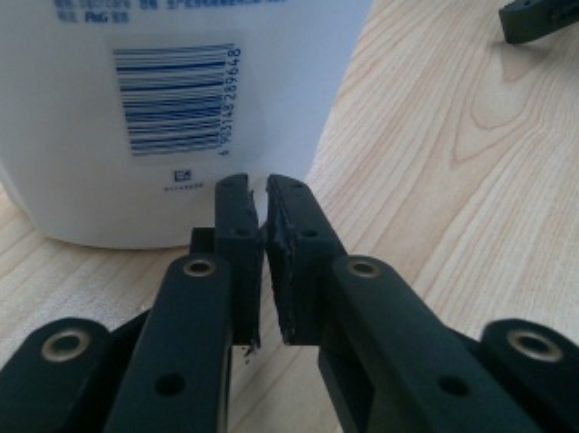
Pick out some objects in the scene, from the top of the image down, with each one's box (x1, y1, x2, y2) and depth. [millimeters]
1. black plastic part: [266, 175, 346, 346], 92 mm
2. black plastic part: [104, 255, 231, 433], 61 mm
3. black plastic part: [328, 257, 539, 431], 59 mm

